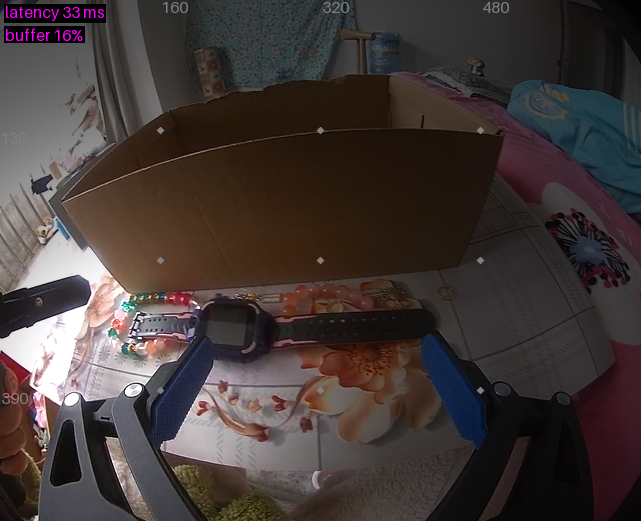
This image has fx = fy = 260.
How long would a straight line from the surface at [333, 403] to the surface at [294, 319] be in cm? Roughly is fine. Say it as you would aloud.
six centimetres
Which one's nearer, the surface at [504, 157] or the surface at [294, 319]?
the surface at [294, 319]
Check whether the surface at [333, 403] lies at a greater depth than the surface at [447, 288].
no
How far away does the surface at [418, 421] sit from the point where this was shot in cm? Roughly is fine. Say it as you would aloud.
twelve centimetres
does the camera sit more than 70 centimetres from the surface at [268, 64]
yes
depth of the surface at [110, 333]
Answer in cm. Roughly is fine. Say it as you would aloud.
sixteen centimetres
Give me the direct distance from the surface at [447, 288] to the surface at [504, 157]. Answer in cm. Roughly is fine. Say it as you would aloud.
twenty-six centimetres
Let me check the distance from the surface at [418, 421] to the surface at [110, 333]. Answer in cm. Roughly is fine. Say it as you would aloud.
twenty-four centimetres
